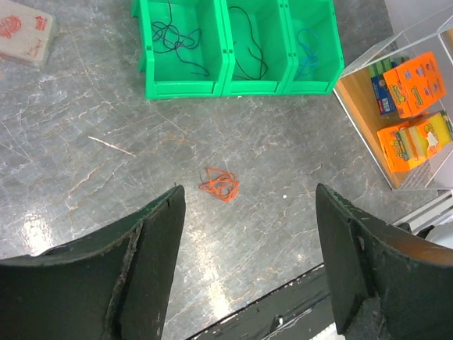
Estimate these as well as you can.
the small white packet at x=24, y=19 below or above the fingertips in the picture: above
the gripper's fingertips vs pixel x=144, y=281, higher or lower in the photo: higher
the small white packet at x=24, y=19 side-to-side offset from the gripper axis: 29.3 cm left
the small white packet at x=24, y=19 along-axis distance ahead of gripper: 30.6 cm
